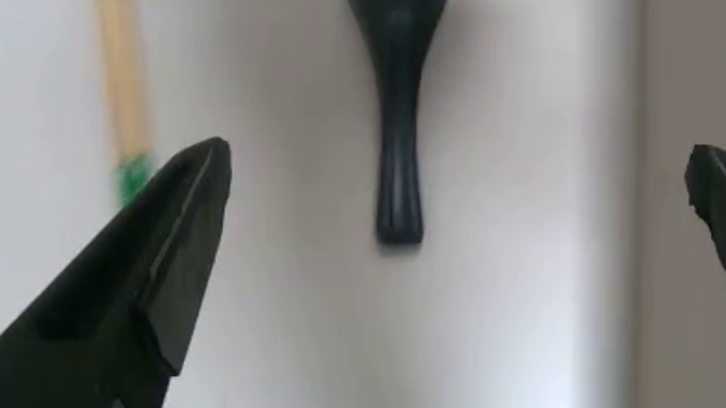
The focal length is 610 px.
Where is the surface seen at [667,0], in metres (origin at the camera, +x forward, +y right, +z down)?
(0.240, 0.128, -0.085)

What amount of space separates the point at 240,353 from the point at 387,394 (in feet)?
0.24

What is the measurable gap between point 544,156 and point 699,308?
0.10 meters

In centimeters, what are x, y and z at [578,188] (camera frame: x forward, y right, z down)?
(29.2, 10.7, -0.8)

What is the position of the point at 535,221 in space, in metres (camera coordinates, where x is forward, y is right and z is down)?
(0.294, 0.085, 0.009)

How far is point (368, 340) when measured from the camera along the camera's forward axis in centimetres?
29.7

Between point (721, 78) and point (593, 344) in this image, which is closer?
point (721, 78)

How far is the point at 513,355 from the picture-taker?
292mm

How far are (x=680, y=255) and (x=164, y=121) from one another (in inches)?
9.50

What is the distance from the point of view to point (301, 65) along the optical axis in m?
0.30

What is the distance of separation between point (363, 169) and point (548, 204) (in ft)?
0.30

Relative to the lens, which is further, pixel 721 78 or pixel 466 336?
pixel 466 336

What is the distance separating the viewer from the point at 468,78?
0.29 metres

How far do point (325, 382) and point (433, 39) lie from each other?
17.0cm

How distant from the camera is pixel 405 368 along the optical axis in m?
0.29

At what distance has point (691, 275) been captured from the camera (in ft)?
0.75

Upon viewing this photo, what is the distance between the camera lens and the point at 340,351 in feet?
0.97

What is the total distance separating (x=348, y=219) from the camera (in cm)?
29.9

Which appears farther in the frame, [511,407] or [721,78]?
[511,407]

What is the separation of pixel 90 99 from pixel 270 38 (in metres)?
0.09

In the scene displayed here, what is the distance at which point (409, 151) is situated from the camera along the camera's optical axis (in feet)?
0.91
